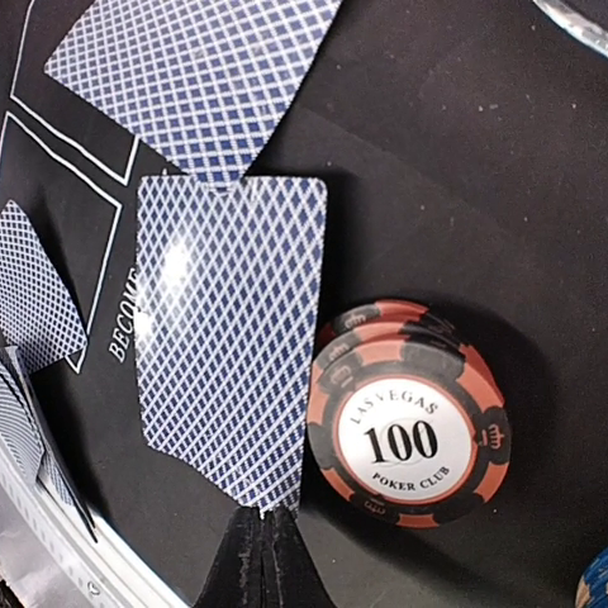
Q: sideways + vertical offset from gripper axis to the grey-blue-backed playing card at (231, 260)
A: 0.007 metres to the left; 0.055 metres up
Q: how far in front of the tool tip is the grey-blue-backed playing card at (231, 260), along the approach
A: ~0.027 metres
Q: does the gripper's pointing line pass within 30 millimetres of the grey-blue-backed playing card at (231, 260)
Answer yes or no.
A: No
